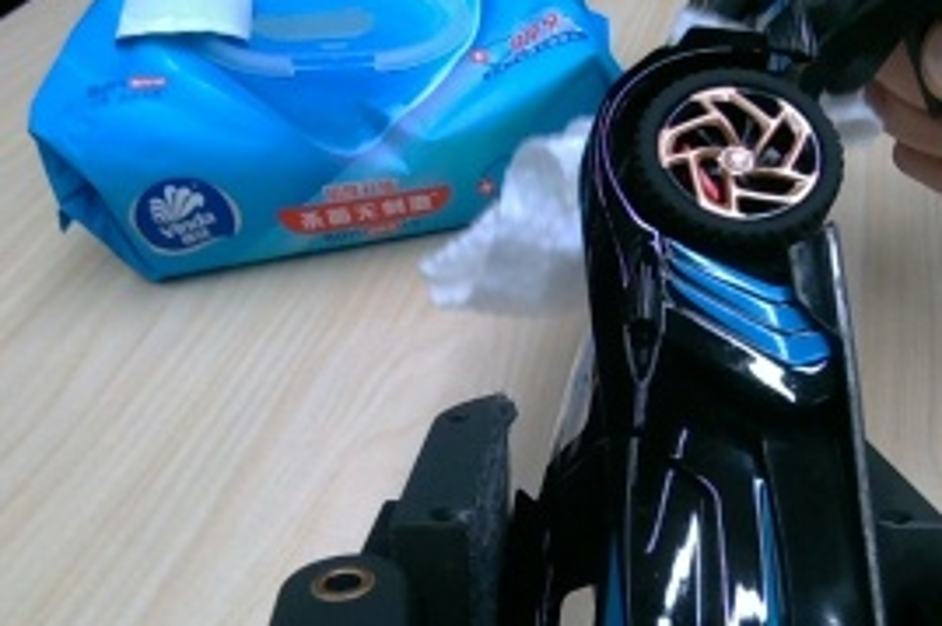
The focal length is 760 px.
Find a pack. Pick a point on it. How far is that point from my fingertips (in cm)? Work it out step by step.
Where the fingertips would meet: pixel (632, 456), depth ≈ 11.4 cm
Pack: pixel (302, 117), depth ≈ 25.5 cm
Ahead = object depth - fingertip depth = 25.5 - 11.4 = 14.1 cm
Right of the fingertips ≈ -9.9 cm
Down from the fingertips ≈ -10.5 cm
Total distance = sqrt(ahead^2 + right^2 + down^2) = sqrt(14.1^2 + (-9.9)^2 + (-10.5)^2) = 20.2 cm
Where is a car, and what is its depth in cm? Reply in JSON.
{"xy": [702, 494], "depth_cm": 7.6}
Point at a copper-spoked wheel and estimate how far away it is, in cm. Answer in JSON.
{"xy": [737, 155], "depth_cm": 9.0}
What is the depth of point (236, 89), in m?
0.25
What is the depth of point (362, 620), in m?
0.07
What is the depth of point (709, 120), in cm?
9.2
